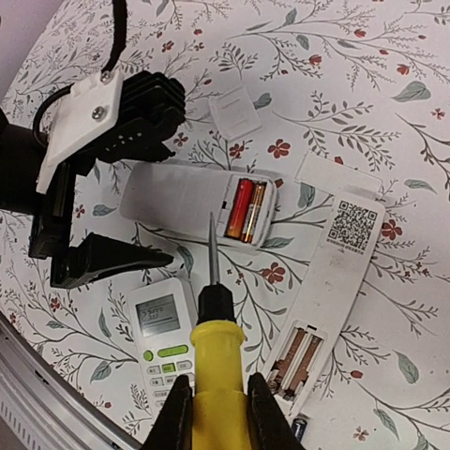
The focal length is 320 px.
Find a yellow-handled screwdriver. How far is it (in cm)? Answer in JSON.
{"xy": [219, 424], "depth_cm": 6.7}
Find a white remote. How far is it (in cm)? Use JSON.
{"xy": [163, 314], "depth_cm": 23.3}
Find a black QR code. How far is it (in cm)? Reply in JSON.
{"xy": [352, 224], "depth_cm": 18.8}
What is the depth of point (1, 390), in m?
0.32
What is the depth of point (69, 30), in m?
0.45
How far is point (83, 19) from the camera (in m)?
0.44
